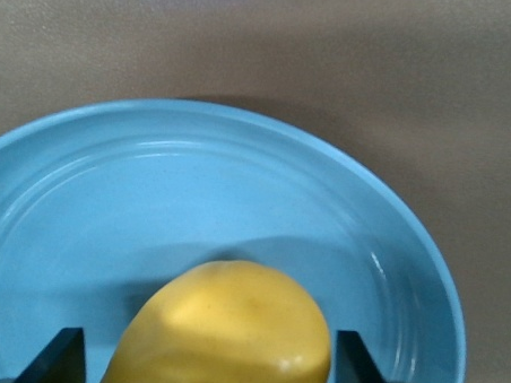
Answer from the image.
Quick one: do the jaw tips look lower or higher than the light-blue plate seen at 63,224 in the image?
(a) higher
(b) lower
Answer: (b)
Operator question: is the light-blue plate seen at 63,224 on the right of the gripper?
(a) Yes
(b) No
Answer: (b)
